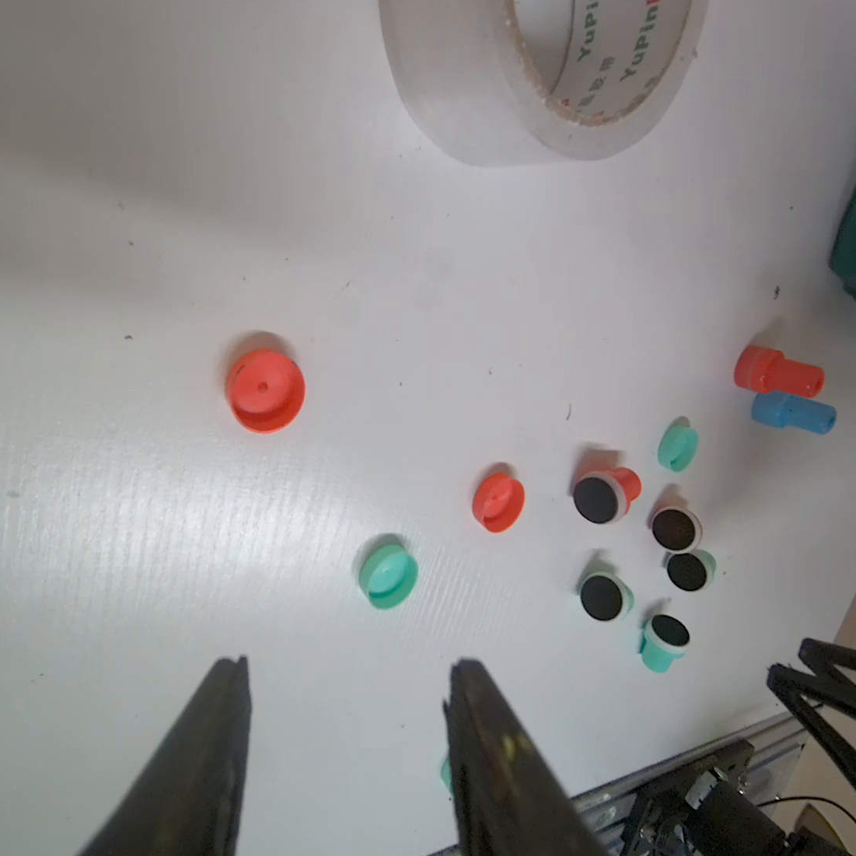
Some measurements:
To blur out the small red plastic cap at (267,382) for privacy, which half of the image can stay sharp, right or left?
=> right
Which side of the tape roll, right or left in the camera view, faces away from the small red plastic cap at (267,382)?
=> right
Measuring in pixels up from the bottom edge of the photo, is the small red plastic cap at (267,382) at a lesser height than the tape roll?
=> yes
